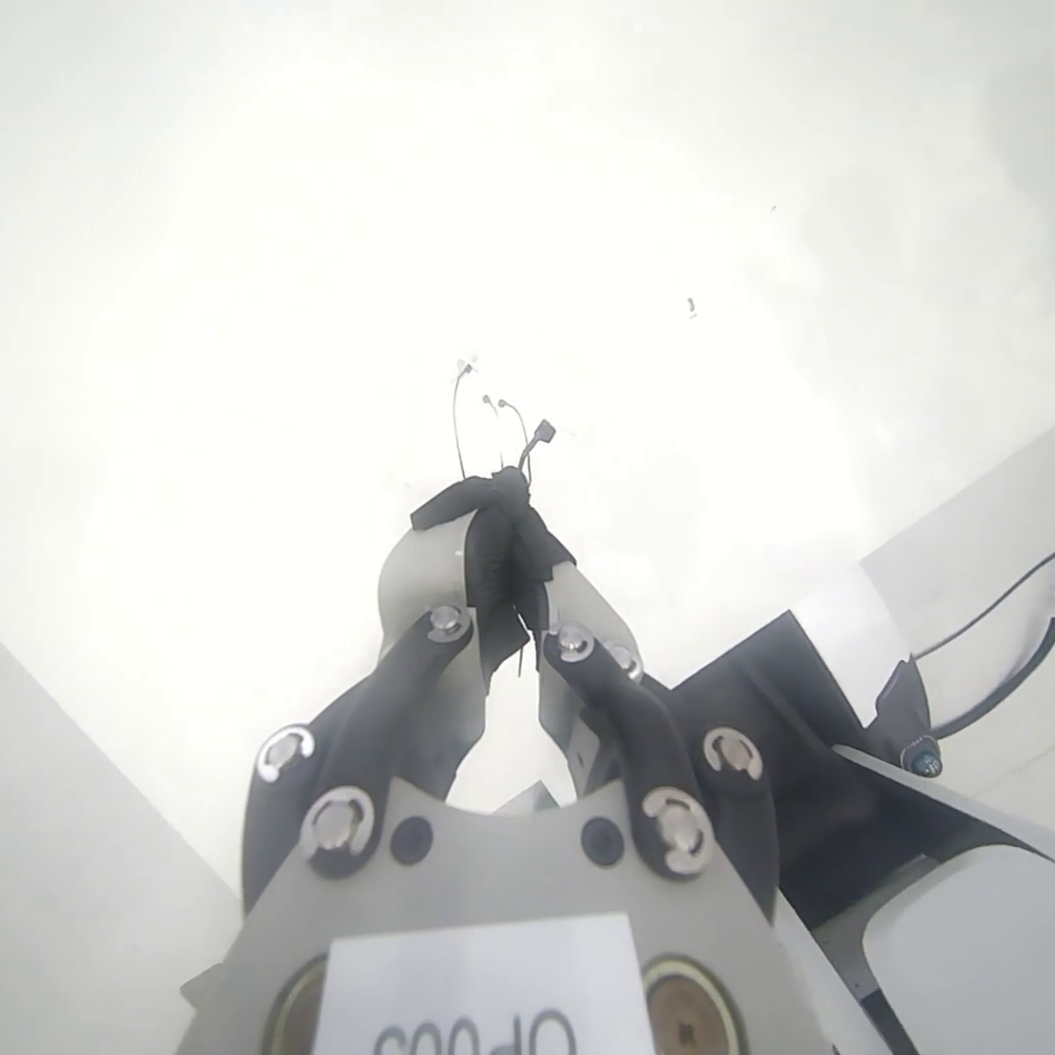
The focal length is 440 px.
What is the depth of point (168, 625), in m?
0.289
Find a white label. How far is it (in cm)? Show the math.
Location: (544, 987)
Edges: (325, 984), (641, 984)
Size in pixels = 641 − 325 = 316 px
True size ≈ 3.4 cm
Distance = focal length × true size / size in pixels = 440 × 3.4 / 316 = 4.7 cm
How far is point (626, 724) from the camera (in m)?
0.074
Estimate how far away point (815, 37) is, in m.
0.271
